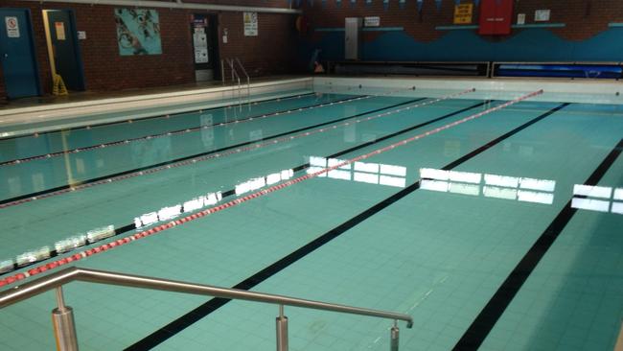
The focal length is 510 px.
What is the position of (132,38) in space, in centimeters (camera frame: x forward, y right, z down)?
(1290, -451, -345)

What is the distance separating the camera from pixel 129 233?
421cm

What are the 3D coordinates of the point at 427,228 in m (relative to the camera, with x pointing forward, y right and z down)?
(4.20, 0.96, 0.44)

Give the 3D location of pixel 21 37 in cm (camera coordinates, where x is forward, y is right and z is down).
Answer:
(1090, -618, -293)

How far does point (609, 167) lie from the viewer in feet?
19.5

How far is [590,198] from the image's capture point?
15.8 feet

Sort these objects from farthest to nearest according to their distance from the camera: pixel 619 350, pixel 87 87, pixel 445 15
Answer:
pixel 445 15, pixel 87 87, pixel 619 350

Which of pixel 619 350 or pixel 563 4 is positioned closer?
pixel 619 350

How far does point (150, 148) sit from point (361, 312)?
20.7ft

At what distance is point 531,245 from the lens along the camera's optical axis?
12.5 ft

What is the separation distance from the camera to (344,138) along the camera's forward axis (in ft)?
26.3

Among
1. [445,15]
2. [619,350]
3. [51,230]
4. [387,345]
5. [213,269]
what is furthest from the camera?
[445,15]

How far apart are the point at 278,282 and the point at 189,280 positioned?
59 centimetres

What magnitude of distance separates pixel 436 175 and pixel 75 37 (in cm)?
960

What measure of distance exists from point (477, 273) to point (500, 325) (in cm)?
65

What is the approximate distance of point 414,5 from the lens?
53.0 ft

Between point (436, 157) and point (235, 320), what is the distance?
14.4ft

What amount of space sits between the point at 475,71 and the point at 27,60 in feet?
39.0

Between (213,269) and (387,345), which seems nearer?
(387,345)

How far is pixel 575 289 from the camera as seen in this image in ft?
10.3

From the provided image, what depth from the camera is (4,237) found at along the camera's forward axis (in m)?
4.15

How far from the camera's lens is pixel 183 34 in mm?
14164

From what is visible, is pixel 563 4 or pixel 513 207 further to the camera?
pixel 563 4
